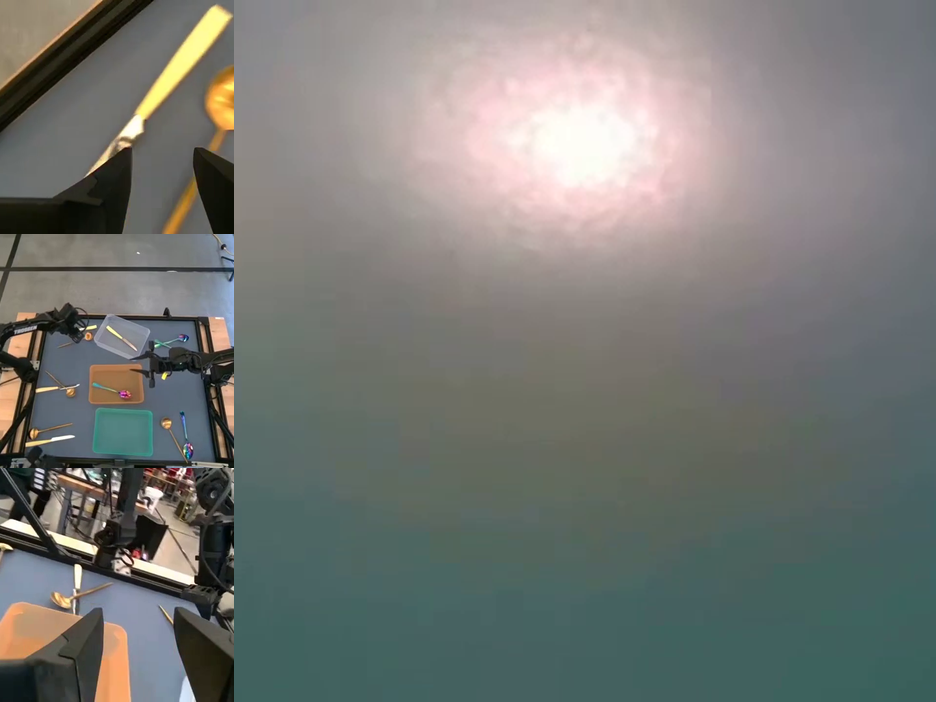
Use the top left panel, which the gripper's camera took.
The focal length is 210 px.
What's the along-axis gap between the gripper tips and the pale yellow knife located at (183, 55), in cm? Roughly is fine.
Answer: 9 cm
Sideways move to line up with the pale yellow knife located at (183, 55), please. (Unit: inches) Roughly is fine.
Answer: Right 1 in
